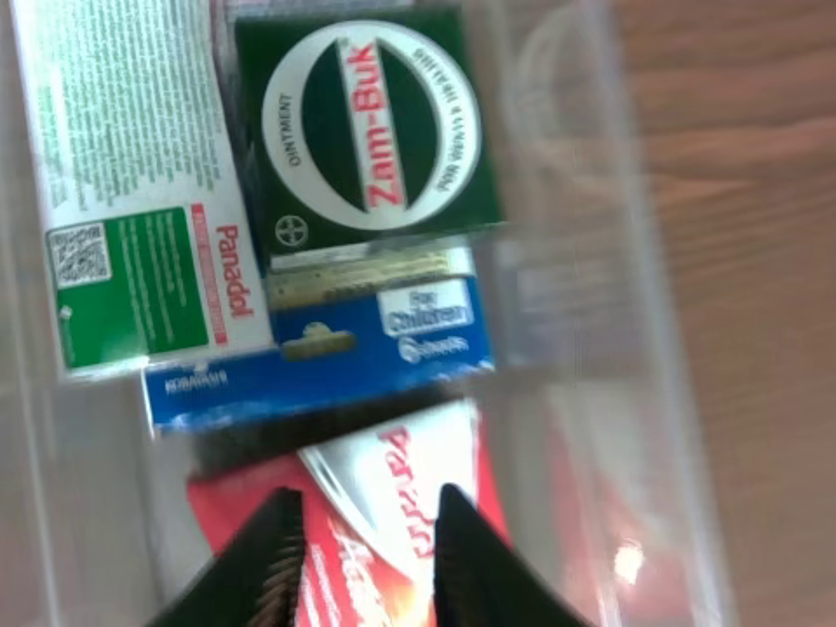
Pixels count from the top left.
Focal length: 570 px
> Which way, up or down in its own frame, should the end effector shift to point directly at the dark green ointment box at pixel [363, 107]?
up
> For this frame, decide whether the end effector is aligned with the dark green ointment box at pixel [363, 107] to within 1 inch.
no
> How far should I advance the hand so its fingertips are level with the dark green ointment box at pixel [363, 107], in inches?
3.0
